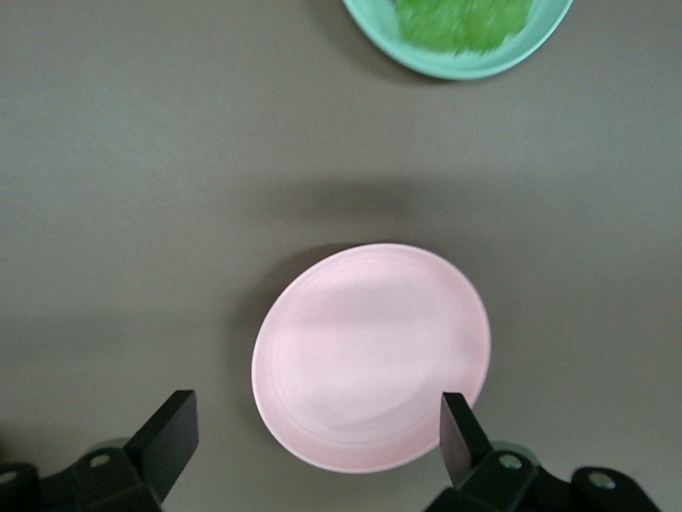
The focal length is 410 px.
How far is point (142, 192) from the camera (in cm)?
29.6
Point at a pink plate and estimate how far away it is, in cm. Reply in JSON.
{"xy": [379, 330], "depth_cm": 34.9}
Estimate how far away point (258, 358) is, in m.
0.31
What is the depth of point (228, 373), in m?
0.34
